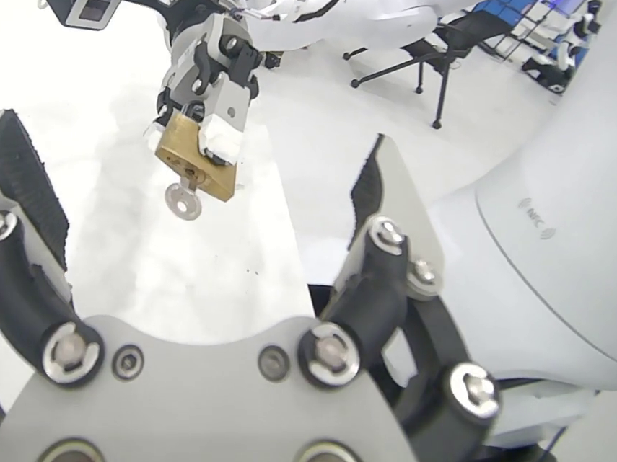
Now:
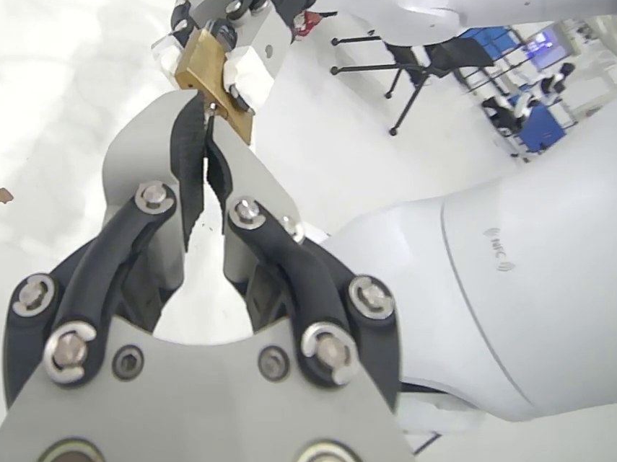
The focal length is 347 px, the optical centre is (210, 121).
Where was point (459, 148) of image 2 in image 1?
[514, 119]
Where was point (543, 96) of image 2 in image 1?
[580, 40]
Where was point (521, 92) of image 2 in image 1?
[557, 44]
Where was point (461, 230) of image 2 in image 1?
[497, 209]
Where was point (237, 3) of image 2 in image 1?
[198, 82]
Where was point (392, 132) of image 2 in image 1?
[435, 125]
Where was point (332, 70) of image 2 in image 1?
[352, 83]
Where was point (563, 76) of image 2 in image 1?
[592, 14]
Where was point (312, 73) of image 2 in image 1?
[333, 93]
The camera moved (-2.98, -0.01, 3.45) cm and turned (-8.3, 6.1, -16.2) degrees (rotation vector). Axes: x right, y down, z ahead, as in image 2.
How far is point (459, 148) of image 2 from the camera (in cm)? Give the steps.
In image 1: (514, 119)
Lens distortion: too large to triangulate
Depth by eye ≈ 353.9 cm
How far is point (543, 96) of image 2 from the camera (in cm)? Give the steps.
In image 1: (580, 40)
Lens distortion: too large to triangulate
Depth by eye ≈ 443.2 cm
